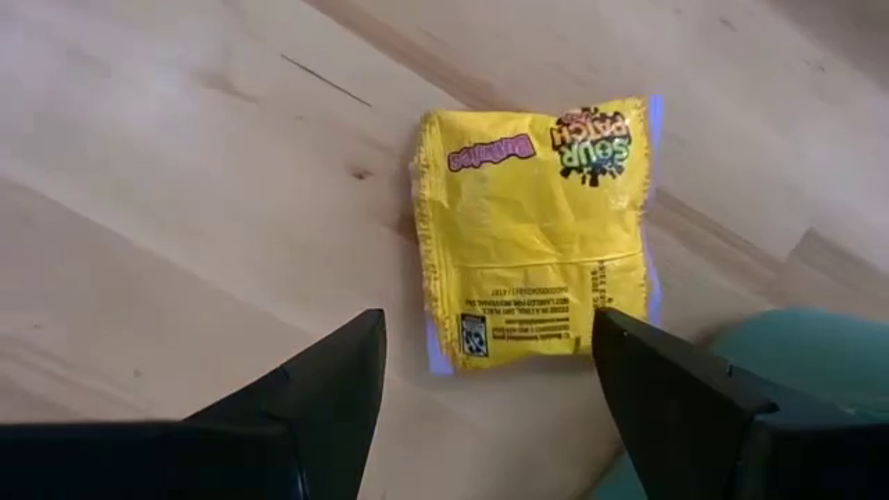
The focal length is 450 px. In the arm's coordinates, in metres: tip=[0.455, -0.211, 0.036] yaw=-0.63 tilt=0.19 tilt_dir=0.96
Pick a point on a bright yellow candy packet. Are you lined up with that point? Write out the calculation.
Bright yellow candy packet: at (535, 250)
Spot straight below the gripper: (490, 302)
Error right in the image ~ 0.012 m
Error up in the image ~ 0.015 m
Image right, in the arm's axes = (cos(yaw), sin(yaw)) = (cos(-0.63), sin(-0.63)) = (0.808, -0.589)
Image up, in the arm's axes = (-sin(yaw), cos(yaw)) = (0.589, 0.808)
Move = error right * image right + error up * image up = 0.012 * (0.808, -0.589) + 0.015 * (0.589, 0.808) = (0.019, 0.005) m
Goal = tip + move = (0.455, -0.211) + (0.019, 0.005) = (0.474, -0.206) m
Distance to move = sqrt(0.019**2 + 0.005**2) = 0.01965 m
Lined up (within 0.02 m)? 0.01965 < 0.02, so yes
